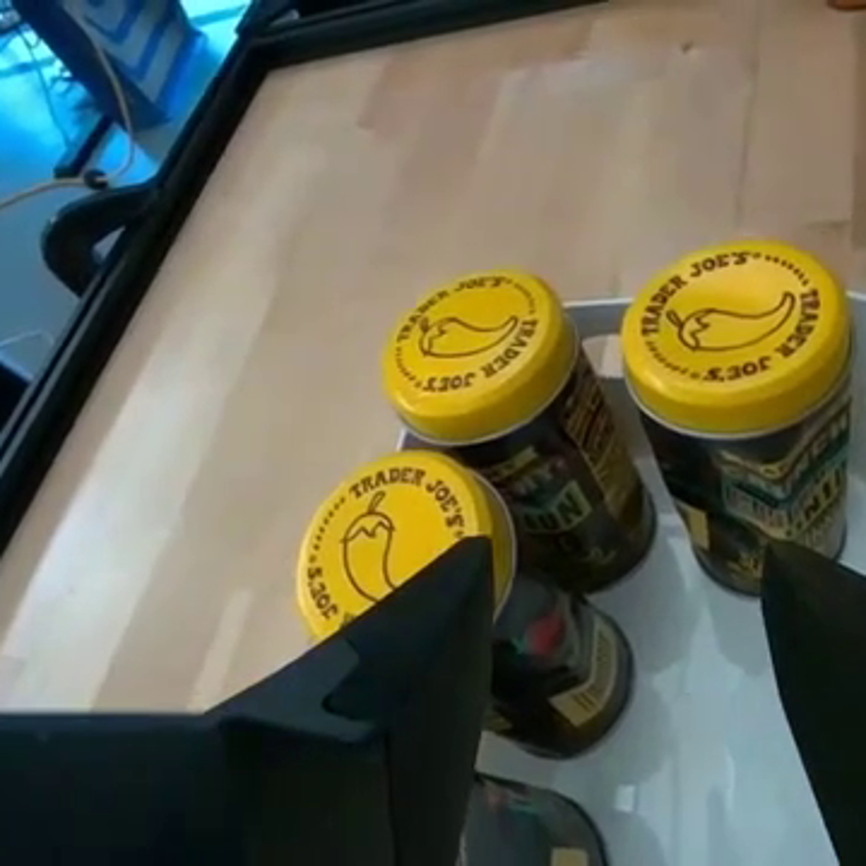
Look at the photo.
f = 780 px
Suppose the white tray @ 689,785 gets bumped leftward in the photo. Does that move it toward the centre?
yes
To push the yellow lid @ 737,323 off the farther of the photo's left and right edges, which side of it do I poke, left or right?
right
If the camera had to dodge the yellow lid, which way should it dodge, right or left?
left
